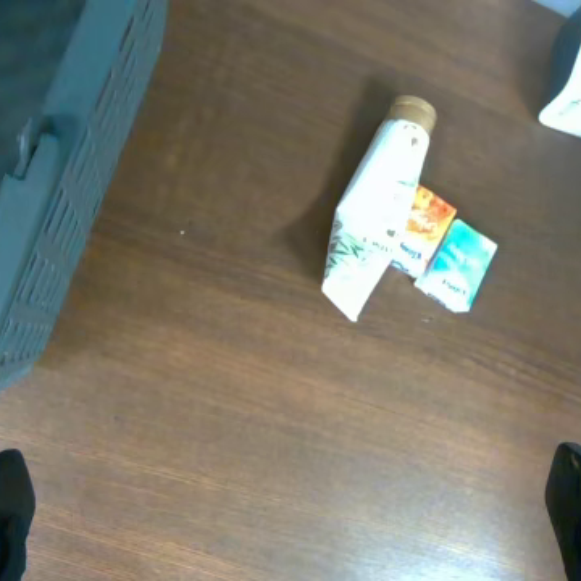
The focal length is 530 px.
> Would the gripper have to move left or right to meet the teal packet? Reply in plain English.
Right, judging by the image.
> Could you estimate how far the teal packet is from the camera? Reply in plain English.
48.8 cm from the camera.
